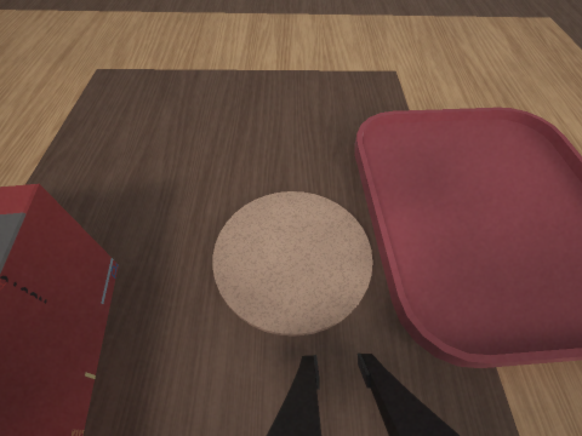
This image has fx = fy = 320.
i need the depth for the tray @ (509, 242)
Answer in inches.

7.8 inches.

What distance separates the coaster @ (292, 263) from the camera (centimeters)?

19.0 centimeters.

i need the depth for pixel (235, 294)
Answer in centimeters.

17.9 centimeters.

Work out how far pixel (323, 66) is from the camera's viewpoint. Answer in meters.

0.319 meters.

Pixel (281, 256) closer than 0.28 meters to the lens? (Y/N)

Y.

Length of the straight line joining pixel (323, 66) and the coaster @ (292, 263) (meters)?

0.223 meters.

